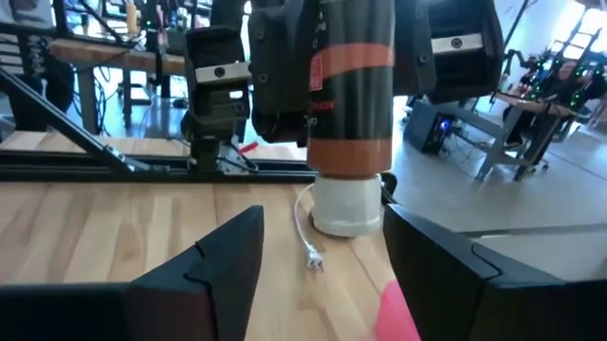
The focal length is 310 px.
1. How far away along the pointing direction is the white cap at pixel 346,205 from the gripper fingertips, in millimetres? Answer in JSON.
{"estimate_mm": 8}
